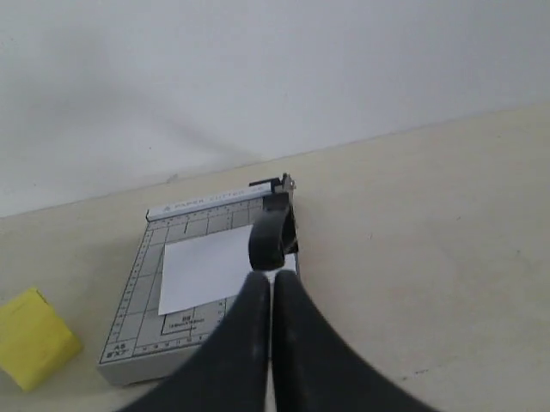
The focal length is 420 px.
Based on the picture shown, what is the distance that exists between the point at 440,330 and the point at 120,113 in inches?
19.84

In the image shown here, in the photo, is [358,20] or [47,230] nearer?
[358,20]

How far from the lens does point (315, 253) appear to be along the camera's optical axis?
0.463 metres

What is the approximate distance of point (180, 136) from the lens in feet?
2.110

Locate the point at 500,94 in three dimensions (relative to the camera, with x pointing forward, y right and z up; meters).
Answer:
(0.607, 0.322, 0.133)

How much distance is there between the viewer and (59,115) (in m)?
0.623

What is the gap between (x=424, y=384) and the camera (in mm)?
318

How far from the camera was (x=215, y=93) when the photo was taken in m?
0.604

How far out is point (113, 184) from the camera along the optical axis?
0.692 meters

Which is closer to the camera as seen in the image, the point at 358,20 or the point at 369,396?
the point at 369,396

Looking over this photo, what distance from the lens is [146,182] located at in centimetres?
69.1

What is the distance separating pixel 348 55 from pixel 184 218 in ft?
1.006

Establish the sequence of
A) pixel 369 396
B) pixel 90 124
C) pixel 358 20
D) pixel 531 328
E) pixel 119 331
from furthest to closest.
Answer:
pixel 90 124
pixel 358 20
pixel 119 331
pixel 531 328
pixel 369 396

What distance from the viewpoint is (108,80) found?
59.2 centimetres

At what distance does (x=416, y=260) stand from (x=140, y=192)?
44.8cm

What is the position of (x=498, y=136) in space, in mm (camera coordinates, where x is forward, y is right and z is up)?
(568, 298, 68)

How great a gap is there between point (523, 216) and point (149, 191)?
517 mm
